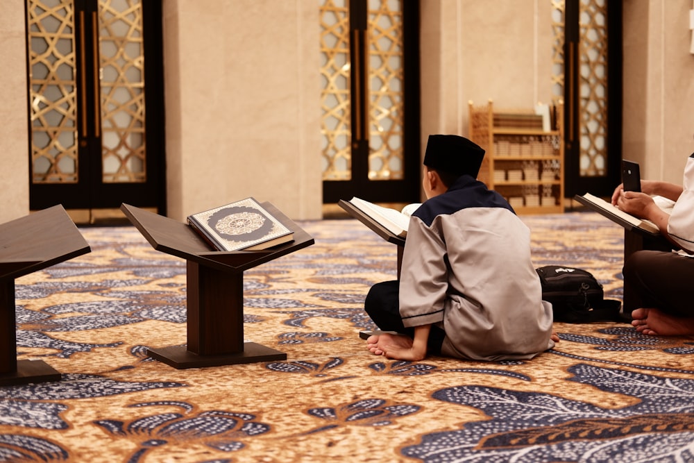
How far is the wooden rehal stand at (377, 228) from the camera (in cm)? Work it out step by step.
Edges: (338, 202), (399, 278)
Physical size ≈ 35.3 cm
Apparent size = √((399 − 338)² + (278 − 202)²) = 97 px
Focal length ≈ 870 px
Distance = focal length × physical size / apparent size = 870 × 35.3 / 97 = 316.6 cm
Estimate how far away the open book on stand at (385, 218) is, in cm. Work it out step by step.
Edges: (338, 203), (415, 210)
Physical size ≈ 28.1 cm
Apparent size = √((415 − 338)² + (210 − 203)²) = 77 px
Distance = focal length × physical size / apparent size = 870 × 28.1 / 77 = 317.5 cm
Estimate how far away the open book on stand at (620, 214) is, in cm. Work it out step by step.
Edges: (575, 195), (658, 234)
Physical size ≈ 36.2 cm
Apparent size = √((658 − 575)² + (234 − 195)²) = 92 px
Distance = focal length × physical size / apparent size = 870 × 36.2 / 92 = 342.3 cm
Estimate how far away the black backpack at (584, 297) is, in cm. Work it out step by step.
Edges: (543, 300), (617, 300)
Physical size ≈ 31.6 cm
Apparent size = 617 − 543 = 74 px
Distance = focal length × physical size / apparent size = 870 × 31.6 / 74 = 371.5 cm
